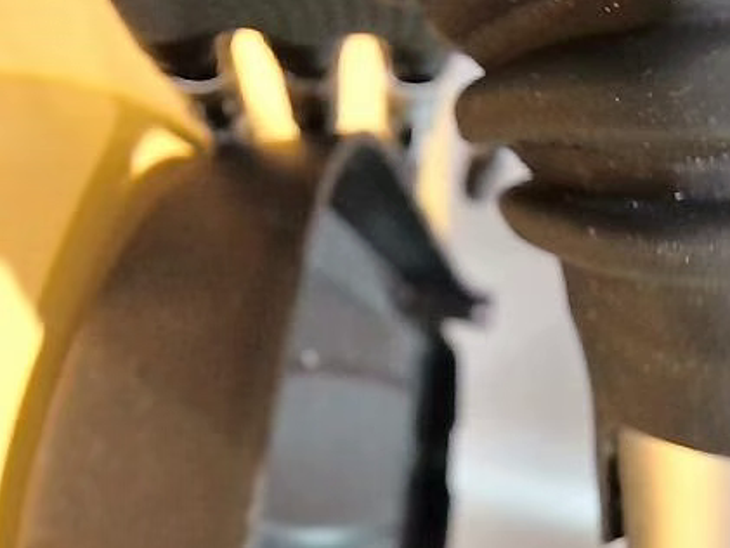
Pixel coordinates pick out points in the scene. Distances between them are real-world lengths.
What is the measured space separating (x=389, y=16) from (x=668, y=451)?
82mm

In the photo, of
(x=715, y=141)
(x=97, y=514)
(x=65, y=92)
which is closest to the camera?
(x=715, y=141)

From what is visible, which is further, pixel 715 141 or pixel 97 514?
pixel 97 514

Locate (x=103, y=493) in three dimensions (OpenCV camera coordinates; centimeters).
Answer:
(-4.2, 3.5, 8.0)

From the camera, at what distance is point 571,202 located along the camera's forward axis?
0.060 m

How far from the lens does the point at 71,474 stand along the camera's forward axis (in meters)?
0.082

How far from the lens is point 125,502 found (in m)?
0.078

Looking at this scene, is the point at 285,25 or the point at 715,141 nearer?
the point at 715,141

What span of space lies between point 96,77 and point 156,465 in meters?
0.087

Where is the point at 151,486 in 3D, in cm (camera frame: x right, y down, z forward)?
(-3.3, 3.3, 7.8)

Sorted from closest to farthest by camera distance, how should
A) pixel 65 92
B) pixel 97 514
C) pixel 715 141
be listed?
1. pixel 715 141
2. pixel 97 514
3. pixel 65 92

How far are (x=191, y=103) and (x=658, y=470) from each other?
0.128 metres

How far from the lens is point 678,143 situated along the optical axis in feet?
0.163

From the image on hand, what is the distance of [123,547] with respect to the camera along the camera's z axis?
0.250 ft

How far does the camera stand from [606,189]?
0.057 m

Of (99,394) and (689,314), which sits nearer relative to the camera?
(689,314)

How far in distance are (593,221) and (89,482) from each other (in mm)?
82

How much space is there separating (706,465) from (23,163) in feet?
0.401

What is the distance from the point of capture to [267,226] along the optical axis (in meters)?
0.092

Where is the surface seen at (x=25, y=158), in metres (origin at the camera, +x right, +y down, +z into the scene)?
(-0.068, -0.023, 0.104)

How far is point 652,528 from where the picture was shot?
6.2 cm

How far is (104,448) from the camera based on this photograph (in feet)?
0.268
